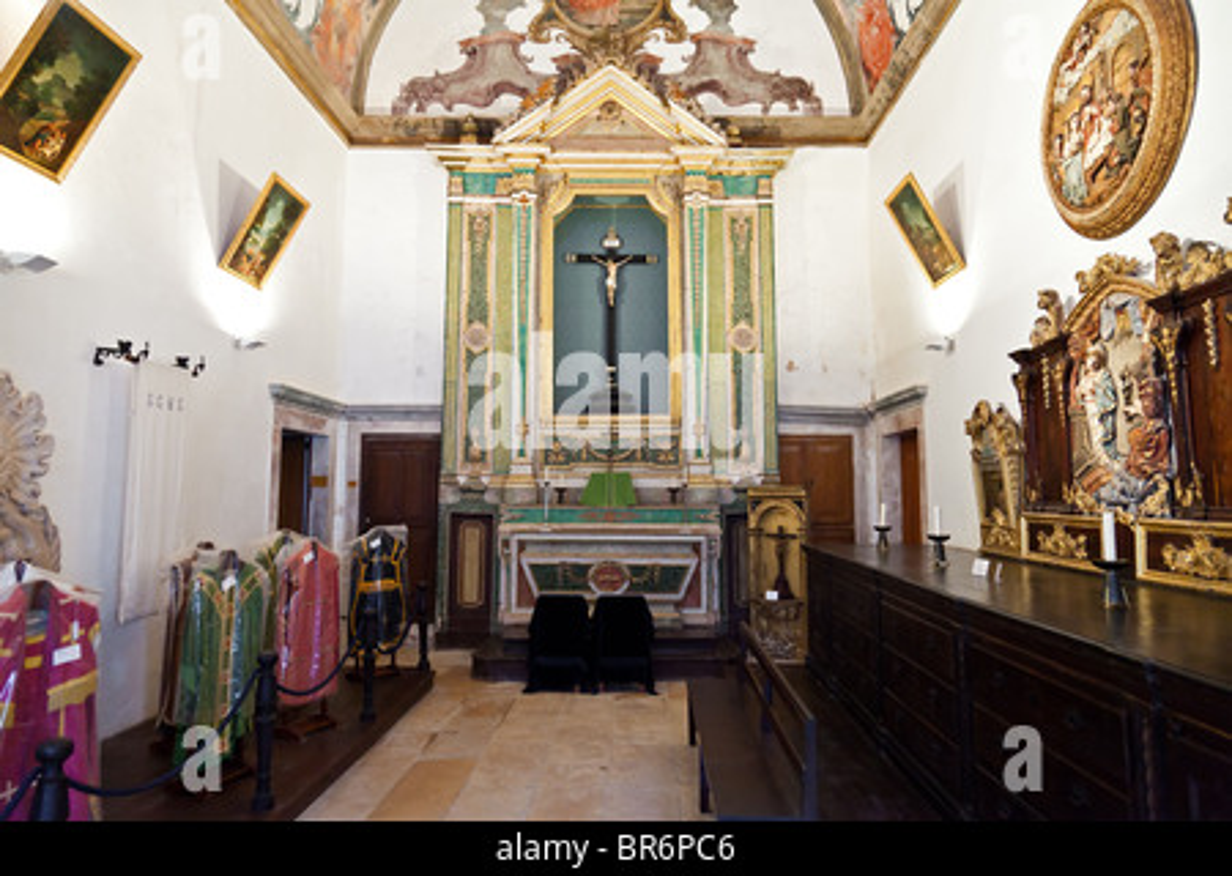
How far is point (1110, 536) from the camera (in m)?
2.945
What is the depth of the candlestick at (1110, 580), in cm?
295.1
